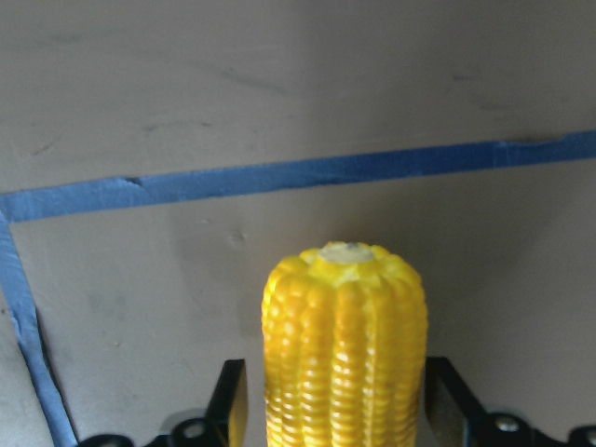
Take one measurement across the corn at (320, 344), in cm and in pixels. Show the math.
Actual span: about 4.8 cm
Endpoints: (264, 344), (425, 344)
Span in pixels = 425 - 264 = 161 px
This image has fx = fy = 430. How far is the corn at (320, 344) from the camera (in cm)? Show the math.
Depth = focal length * actual span / span in pixels = 430 * 4.8 / 161 = 12.8 cm
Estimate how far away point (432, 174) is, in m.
0.152
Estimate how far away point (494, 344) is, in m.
0.177
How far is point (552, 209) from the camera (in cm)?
15.9
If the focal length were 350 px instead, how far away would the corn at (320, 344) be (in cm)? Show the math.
Depth = focal length * actual span / span in pixels = 350 * 4.8 / 161 = 10.4 cm
